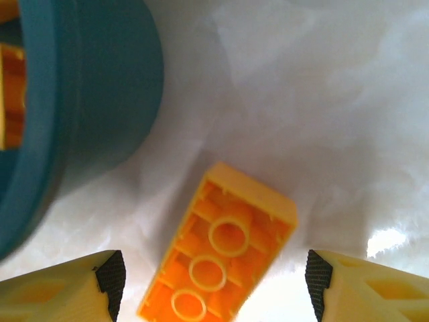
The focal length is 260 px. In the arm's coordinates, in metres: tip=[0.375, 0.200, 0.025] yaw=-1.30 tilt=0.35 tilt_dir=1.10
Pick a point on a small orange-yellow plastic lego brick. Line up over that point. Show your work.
Small orange-yellow plastic lego brick: pixel (221, 258)
Going straight down, the gripper lands at: (216, 263)
Gap right in the picture ≈ 0.003 m
Gap up in the picture ≈ 0.006 m
Picture right, in the arm's axes = (cos(yaw), sin(yaw)) = (cos(-1.30), sin(-1.30)) = (0.267, -0.964)
Picture up, in the arm's axes = (-sin(yaw), cos(yaw)) = (0.964, 0.267)
Move = gap right · picture right + gap up · picture up = 0.003 · (0.267, -0.964) + 0.006 · (0.964, 0.267) = (0.007, -0.001) m
Target = tip + move = (0.375, 0.200) + (0.007, -0.001) = (0.382, 0.199) m
Distance to move = √(0.007² + (-0.001)²) = 0.007 m
Lined up before moving (within 0.02 m)? 0.007 < 0.02, so yes
